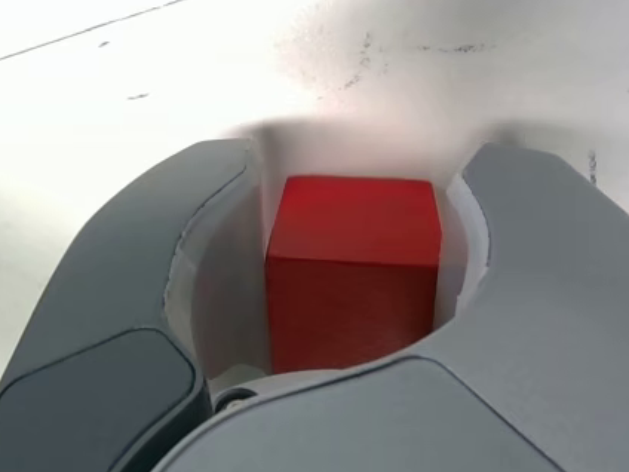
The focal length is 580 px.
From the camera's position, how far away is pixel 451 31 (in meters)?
0.140

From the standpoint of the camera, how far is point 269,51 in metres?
0.145

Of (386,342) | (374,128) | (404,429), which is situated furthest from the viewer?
(374,128)

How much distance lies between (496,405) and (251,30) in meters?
0.112

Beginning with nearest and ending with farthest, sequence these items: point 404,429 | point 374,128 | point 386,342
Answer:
1. point 404,429
2. point 386,342
3. point 374,128

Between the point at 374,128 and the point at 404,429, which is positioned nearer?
the point at 404,429

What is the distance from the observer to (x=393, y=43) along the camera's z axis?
5.60 inches

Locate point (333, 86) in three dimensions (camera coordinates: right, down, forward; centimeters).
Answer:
(0.5, -3.9, 14.9)

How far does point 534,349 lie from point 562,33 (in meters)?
0.098

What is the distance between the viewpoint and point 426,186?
159 mm

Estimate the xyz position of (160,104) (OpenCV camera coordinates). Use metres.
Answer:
(-0.043, -0.037, 0.156)

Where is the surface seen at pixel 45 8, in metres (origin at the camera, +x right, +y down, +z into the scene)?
(-0.071, -0.060, 0.143)

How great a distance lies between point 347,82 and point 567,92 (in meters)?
0.053

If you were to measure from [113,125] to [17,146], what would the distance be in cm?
3.4

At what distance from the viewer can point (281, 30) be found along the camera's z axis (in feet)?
0.466

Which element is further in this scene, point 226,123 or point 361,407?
point 226,123

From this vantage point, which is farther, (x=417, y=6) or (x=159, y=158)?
(x=159, y=158)

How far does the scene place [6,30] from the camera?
0.484 ft

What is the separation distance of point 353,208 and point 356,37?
4.2 centimetres

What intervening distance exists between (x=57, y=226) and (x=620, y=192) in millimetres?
167

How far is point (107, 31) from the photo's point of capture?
14.6cm

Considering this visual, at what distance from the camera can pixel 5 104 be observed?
0.526 ft

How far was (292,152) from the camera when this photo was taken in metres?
0.161
